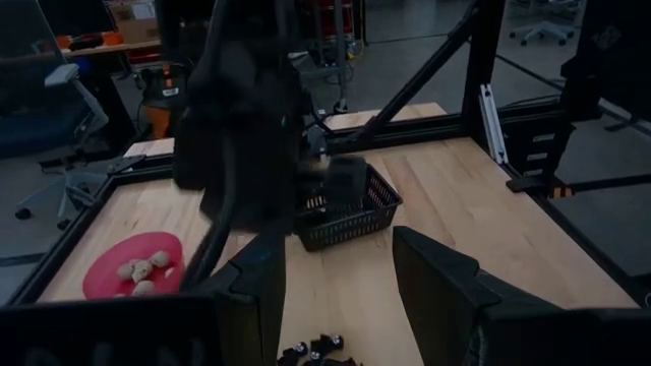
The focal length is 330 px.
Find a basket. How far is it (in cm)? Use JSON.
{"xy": [331, 224], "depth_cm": 43.6}
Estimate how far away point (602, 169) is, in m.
1.886
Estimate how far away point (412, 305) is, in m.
0.093
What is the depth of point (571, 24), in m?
3.915
